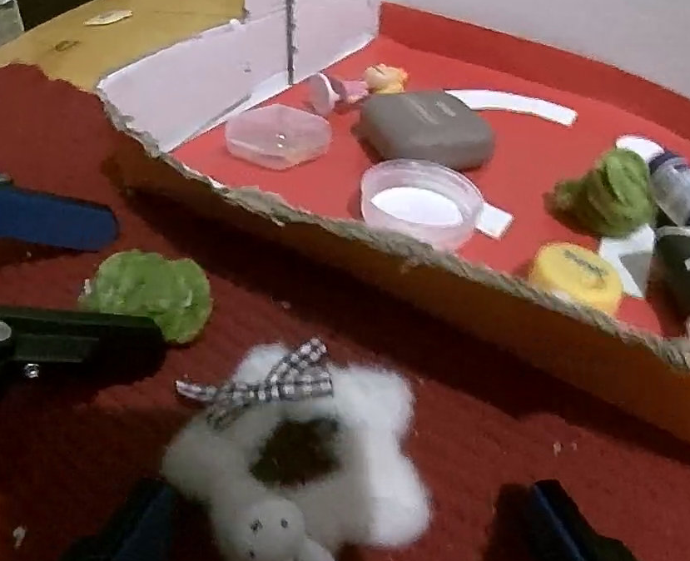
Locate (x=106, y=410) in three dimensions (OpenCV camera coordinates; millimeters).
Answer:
(-67, 35, 131)

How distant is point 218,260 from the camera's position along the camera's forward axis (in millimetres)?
172

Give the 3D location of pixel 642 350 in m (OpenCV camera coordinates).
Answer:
(0.058, 0.012, 0.087)

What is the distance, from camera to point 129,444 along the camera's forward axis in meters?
0.124

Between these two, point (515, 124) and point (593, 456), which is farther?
point (515, 124)

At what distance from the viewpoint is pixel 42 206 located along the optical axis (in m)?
0.156

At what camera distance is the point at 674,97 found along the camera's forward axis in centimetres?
23.0

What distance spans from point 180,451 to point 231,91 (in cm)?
18.6

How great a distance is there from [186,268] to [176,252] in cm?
3.3

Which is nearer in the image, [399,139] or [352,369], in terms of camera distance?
[352,369]

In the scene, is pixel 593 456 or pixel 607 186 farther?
pixel 607 186

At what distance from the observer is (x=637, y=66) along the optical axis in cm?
23.5

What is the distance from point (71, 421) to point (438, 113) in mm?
176

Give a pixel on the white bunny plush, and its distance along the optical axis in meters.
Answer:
(299,464), 0.111 meters

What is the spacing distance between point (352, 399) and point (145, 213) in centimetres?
12.2

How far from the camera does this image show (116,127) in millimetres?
157

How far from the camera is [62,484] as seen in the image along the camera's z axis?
0.377 ft

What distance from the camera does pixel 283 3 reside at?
240 millimetres
